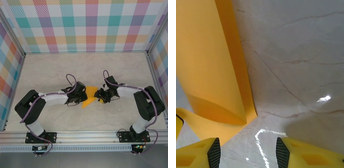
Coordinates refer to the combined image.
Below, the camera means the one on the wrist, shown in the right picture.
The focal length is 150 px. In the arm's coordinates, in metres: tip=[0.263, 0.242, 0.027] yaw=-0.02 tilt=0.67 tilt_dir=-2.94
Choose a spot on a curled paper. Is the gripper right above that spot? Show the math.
Curled paper: at (195, 55)
Spot straight below the gripper: (263, 127)
Error right in the picture ≈ -0.055 m
Error up in the picture ≈ 0.044 m
Picture right, in the arm's axes = (cos(yaw), sin(yaw)) = (cos(-0.02), sin(-0.02)) = (1.000, -0.020)
Picture up, in the arm's axes = (-sin(yaw), cos(yaw)) = (0.020, 1.000)
Move = error right * picture right + error up * picture up = -0.055 * (1.000, -0.020) + 0.044 * (0.020, 1.000) = (-0.054, 0.045) m
New position = tip + move = (0.263, 0.242) + (-0.054, 0.045) = (0.209, 0.287) m
Distance to move = sqrt((-0.054)^2 + 0.045^2) = 0.070 m
Lined up (within 0.02 m)? 0.070 >= 0.02, so no
